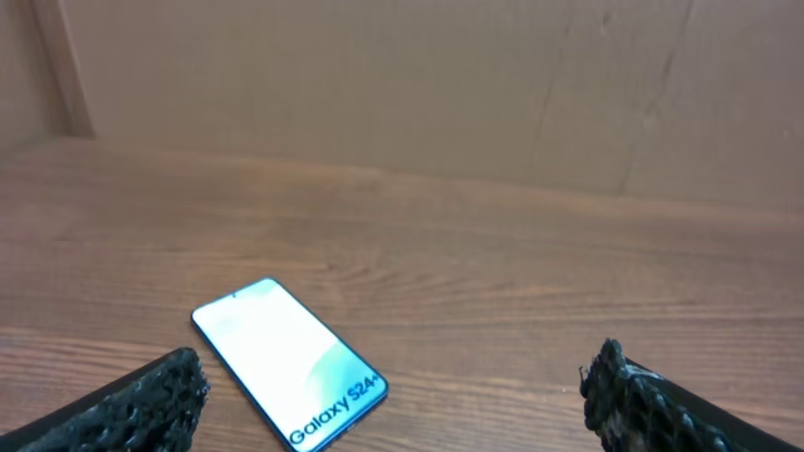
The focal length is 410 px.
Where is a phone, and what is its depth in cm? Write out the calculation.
Pixel: (310, 384)
Endpoints: (244, 391), (327, 327)
Size in the image = √((327 − 244)² + (391 − 327)²) = 105 px
Real size ≈ 7.3 cm
Distance = focal length × real size ÷ size in the image = 410 × 7.3 ÷ 105 = 28.5 cm
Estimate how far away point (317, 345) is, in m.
0.301
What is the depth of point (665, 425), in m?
0.072
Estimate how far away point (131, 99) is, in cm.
59.0
